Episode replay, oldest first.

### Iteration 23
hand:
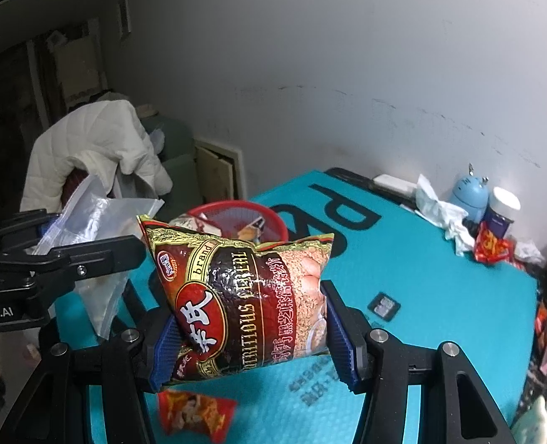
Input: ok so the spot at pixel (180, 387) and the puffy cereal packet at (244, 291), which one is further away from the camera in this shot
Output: spot at pixel (180, 387)
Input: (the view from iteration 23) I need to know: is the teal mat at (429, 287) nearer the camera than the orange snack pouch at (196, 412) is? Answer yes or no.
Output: no

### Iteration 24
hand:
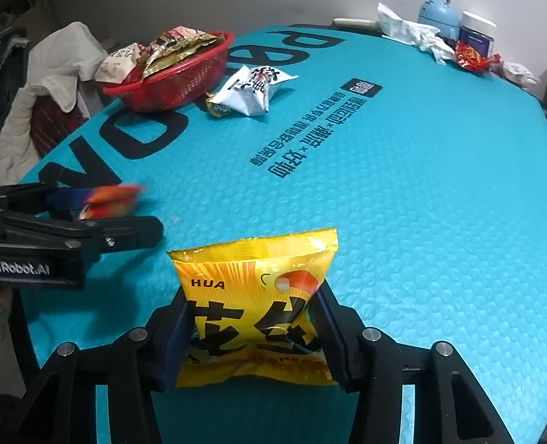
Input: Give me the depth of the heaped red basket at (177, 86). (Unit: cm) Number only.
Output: 23.0
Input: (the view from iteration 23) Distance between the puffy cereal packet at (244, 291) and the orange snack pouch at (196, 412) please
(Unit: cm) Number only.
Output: 20.1
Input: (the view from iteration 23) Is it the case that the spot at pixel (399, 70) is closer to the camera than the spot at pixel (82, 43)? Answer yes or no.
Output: yes
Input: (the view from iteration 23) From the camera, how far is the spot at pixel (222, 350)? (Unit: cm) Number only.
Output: 8.0
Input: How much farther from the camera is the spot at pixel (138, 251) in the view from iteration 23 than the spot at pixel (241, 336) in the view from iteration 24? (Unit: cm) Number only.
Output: 3.1
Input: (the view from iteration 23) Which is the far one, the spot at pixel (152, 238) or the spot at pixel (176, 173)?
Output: spot at pixel (176, 173)
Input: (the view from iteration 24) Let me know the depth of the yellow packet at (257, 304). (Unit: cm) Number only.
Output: 9.2
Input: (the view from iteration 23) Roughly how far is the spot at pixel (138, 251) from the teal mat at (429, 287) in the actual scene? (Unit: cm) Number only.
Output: 37.4
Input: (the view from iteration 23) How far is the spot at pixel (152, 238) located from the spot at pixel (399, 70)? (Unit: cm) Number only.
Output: 56.9
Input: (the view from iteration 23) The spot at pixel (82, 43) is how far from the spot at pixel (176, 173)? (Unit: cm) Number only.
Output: 245.5
